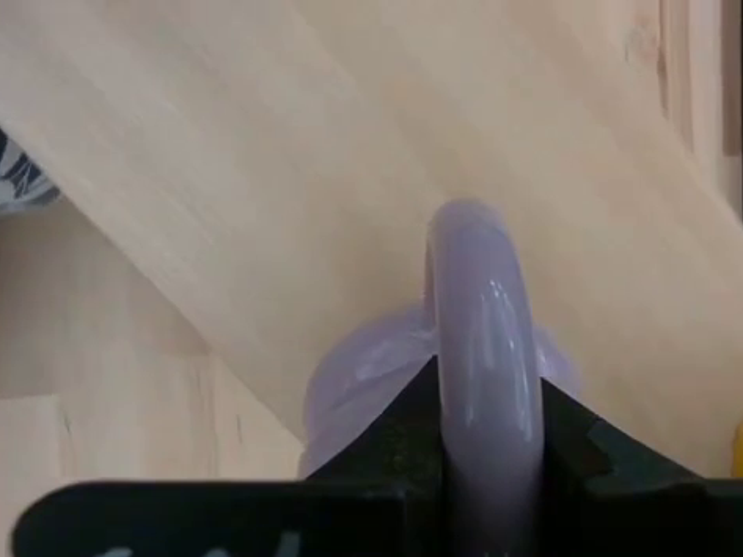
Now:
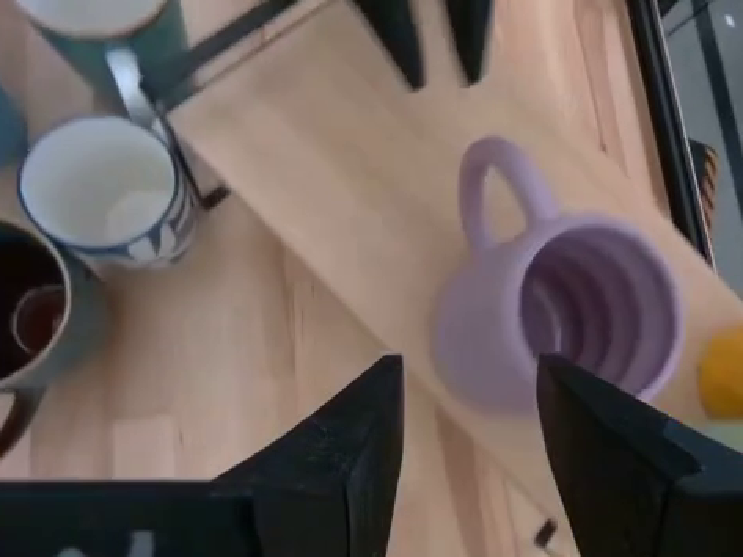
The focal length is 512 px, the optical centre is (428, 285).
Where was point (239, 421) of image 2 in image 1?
[139, 408]
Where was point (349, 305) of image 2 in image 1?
[206, 332]
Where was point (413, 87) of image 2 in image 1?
moved
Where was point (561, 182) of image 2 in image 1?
[570, 148]
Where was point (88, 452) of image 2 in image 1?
out of view
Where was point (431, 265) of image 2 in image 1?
[341, 275]
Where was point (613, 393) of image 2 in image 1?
on the gripper
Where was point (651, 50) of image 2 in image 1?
out of view
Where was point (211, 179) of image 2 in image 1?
hidden
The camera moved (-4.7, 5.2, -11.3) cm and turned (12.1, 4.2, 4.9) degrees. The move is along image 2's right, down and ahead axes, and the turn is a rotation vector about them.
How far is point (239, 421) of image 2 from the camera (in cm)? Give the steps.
Same point in image 1: (139, 408)
Lens distortion: small
With the camera's turn undone = (139, 408) rotated by (-12.1, -4.2, -4.9) degrees = (77, 570)
Shift in x = 77 - 239 = -162 px
Pixels from centre = 77 - 428 = -351 px
Depth = (focal length * move right - pixels from centre * move ahead) / shift = (512 * (-4.7) - (-351) * (-11.3)) / (-162) = (-2406.4 - 3966.3) / (-162) = -6372.7 / (-162) = 39.3 cm
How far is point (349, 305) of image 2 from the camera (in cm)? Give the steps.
Same point in image 1: (206, 332)
Lens distortion: small
With the camera's turn undone = (206, 332) rotated by (-12.1, -4.2, -4.9) degrees = (158, 471)
Shift in x = 158 - 349 = -191 px
Pixels from centre = 158 - 428 = -270 px
Depth = (focal length * move right - pixels from centre * move ahead) / shift = (512 * (-4.7) - (-270) * (-11.3)) / (-191) = (-2406.4 - 3051) / (-191) = -5457.4 / (-191) = 28.6 cm
